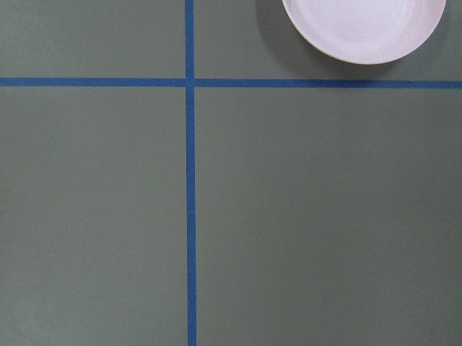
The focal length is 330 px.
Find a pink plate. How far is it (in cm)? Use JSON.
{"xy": [356, 32], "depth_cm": 40.3}
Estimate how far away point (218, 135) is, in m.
0.396
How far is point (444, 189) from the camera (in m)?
0.410
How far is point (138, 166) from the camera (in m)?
0.389
